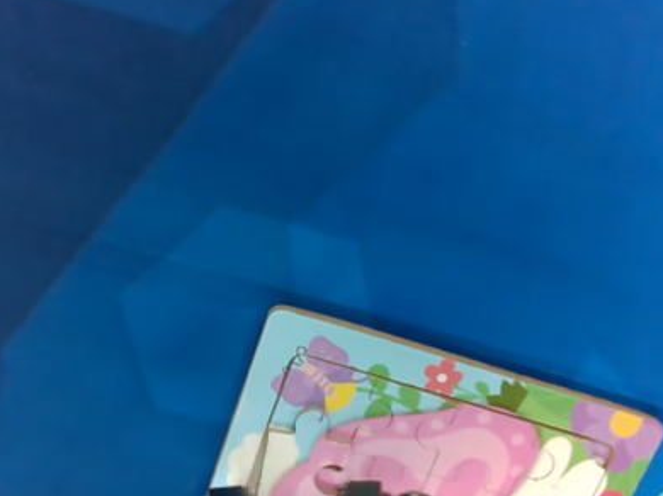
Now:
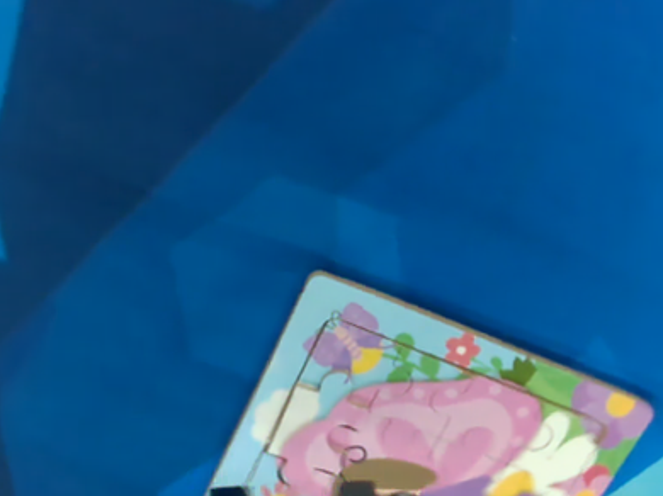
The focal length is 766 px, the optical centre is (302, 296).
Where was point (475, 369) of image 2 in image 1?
[459, 397]
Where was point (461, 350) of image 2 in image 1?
[442, 378]
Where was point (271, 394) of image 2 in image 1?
[242, 440]
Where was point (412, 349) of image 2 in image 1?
[388, 380]
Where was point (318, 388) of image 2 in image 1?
[293, 429]
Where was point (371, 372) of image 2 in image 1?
[347, 409]
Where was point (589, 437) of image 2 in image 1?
[595, 461]
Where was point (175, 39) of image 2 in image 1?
[99, 77]
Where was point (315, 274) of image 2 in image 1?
[275, 309]
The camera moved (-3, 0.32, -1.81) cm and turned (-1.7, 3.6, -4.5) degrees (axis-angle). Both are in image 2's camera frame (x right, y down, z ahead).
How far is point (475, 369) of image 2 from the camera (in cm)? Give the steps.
Same point in image 1: (459, 397)
Lens distortion: small
Without the rotation = (459, 397) rotated by (1.7, -3.6, 4.5) degrees = (402, 383)
Shift in x = 402 - 475 = -73 px
Pixels from centre = 402 - 302 = 100 px
Depth = (focal length * move right - pixels from centre * move ahead) / shift = (766 * (-3) - 100 * (-1.81)) / (-73) = (-2298 - (-181)) / (-73) = -2117 / (-73) = 29.0 cm
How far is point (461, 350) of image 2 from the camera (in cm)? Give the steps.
Same point in image 1: (442, 378)
Lens distortion: small
Without the rotation = (442, 378) rotated by (1.7, -3.6, 4.5) degrees = (387, 363)
Shift in x = 387 - 461 = -74 px
Pixels from centre = 387 - 302 = 85 px
Depth = (focal length * move right - pixels from centre * move ahead) / shift = (766 * (-3) - 85 * (-1.81)) / (-74) = (-2298 - (-153.85)) / (-74) = -2144.15 / (-74) = 29.0 cm
